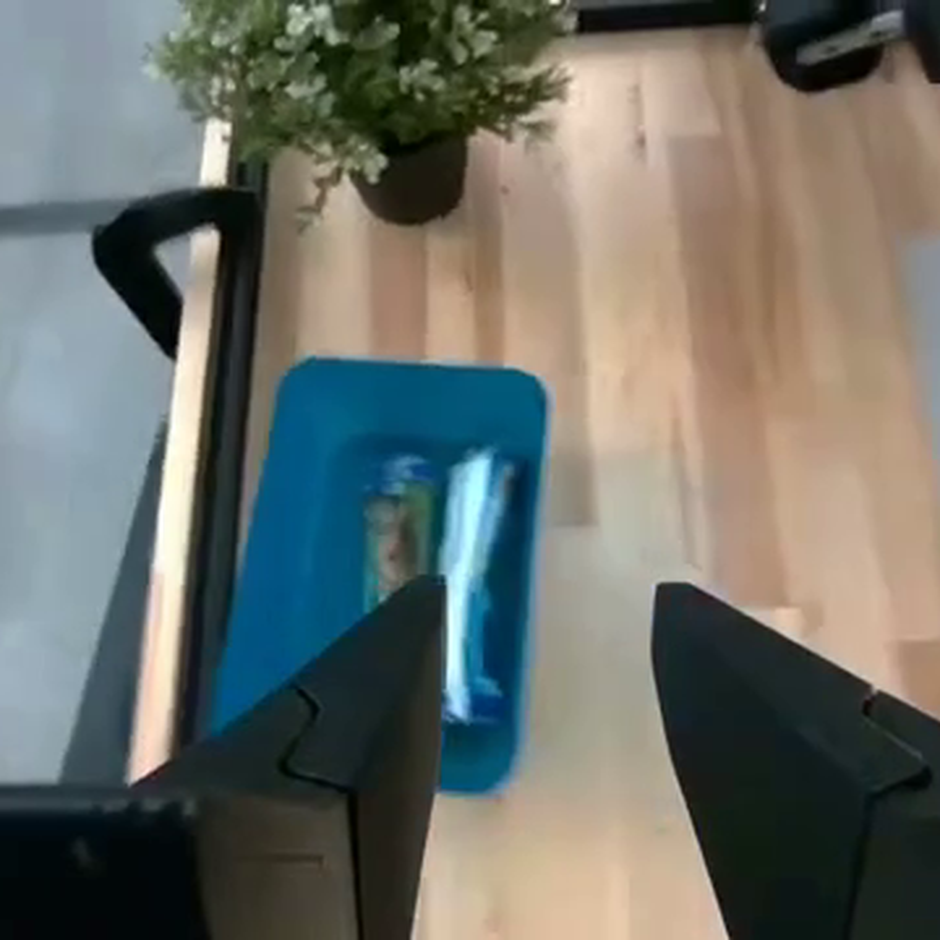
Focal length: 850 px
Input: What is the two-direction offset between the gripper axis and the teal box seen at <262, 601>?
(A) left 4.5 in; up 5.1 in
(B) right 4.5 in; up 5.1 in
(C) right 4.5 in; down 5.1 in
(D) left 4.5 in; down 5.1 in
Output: D
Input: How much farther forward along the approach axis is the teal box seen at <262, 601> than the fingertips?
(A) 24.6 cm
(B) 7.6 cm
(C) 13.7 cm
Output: A
